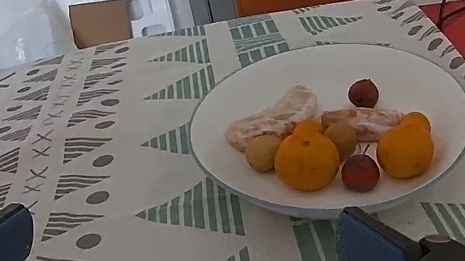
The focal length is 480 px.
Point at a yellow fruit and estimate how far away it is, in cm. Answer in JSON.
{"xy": [406, 150], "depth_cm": 27.4}
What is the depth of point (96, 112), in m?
0.464
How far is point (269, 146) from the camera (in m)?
0.323
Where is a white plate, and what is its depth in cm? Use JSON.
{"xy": [413, 84], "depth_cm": 34.2}
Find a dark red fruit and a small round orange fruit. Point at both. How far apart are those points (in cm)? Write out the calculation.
Dark red fruit: at (359, 173), depth ≈ 28.4 cm
Small round orange fruit: at (307, 162), depth ≈ 28.9 cm
Gap across the image ≈ 3.5 cm
Depth gap = 28.9 - 28.4 = 0.5 cm
Total distance = sqrt(gap across the image^2 + depth gap^2) = sqrt(3.5^2 + 0.5^2) = 3.5 cm
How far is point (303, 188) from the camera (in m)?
0.296
